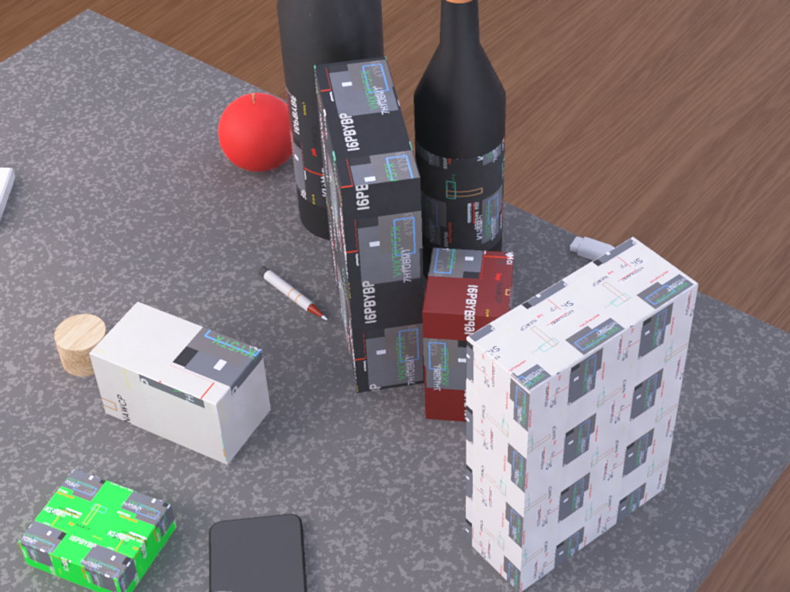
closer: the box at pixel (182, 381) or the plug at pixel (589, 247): The box
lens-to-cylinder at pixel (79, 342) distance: 116 centimetres
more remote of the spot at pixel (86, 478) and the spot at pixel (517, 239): The spot at pixel (517, 239)
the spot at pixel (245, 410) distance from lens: 110 centimetres
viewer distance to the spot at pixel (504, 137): 115 centimetres
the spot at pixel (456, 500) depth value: 106 centimetres
